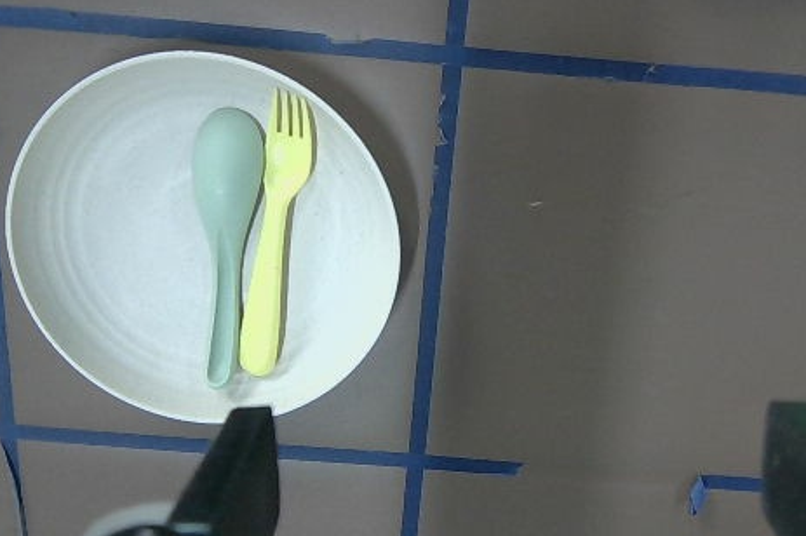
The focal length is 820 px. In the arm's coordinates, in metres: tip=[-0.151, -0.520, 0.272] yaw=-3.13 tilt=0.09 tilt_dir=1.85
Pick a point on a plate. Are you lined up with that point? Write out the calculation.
Plate: pixel (100, 249)
Where the gripper would land: (480, 148)
Gap right in the image ≈ -0.204 m
Gap up in the image ≈ -0.052 m
Image right, in the arm's axes = (cos(yaw), sin(yaw)) = (cos(-3.13), sin(-3.13)) = (-1.000, -0.012)
Image up, in the arm's axes = (-sin(yaw), cos(yaw)) = (0.012, -1.000)
Move = gap right * image right + gap up * image up = -0.204 * (-1.000, -0.012) + (-0.052) * (0.012, -1.000) = (0.203, 0.054) m
New position = tip + move = (-0.151, -0.520) + (0.203, 0.054) = (0.052, -0.466) m
Length of the move = sqrt(0.203^2 + 0.054^2) = 0.210 m
Lined up (within 0.02 m)? 0.210 >= 0.02, so no
